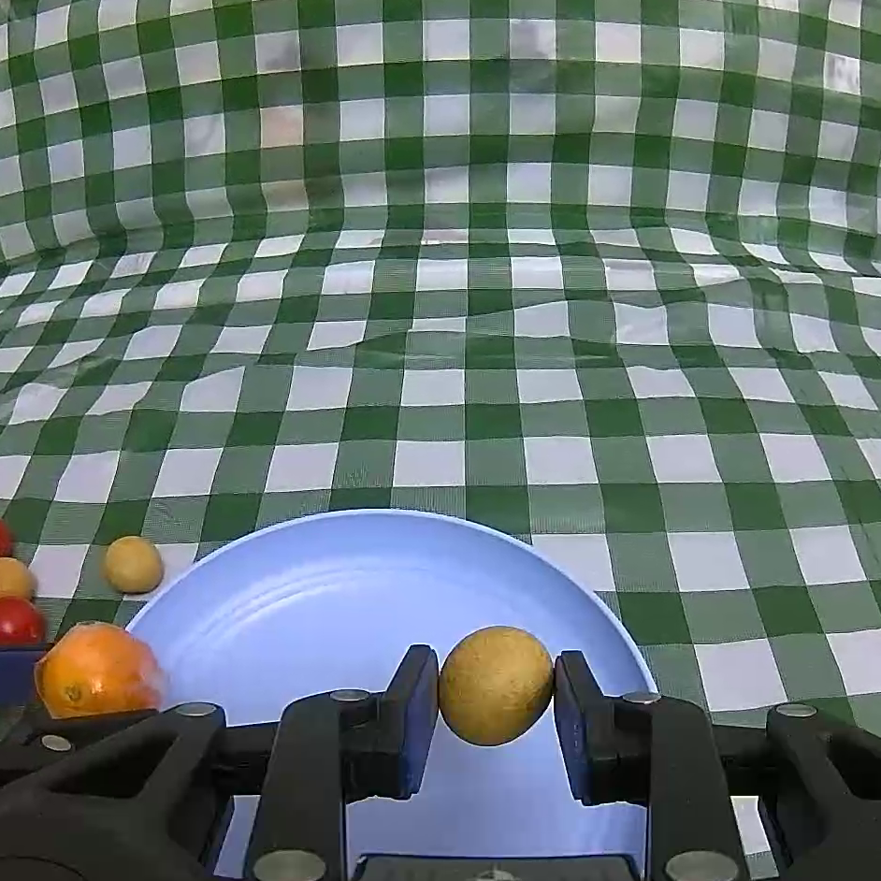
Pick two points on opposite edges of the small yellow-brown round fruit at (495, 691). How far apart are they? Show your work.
True size ≈ 2.4 cm
Edge pixels: (495, 627), (495, 744)
Apparent size = 744 − 627 = 117 px
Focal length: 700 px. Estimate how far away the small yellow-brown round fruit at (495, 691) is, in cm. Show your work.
Depth = focal length × true size ÷ apparent size = 700 × 2.4 ÷ 117 = 14.4 cm
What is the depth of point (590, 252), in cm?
47.1
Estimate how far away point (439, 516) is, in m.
0.280
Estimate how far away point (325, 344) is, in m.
0.409
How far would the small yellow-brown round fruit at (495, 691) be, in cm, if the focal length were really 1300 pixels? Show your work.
Depth = focal length × true size ÷ apparent size = 1300 × 2.4 ÷ 117 = 26.7 cm
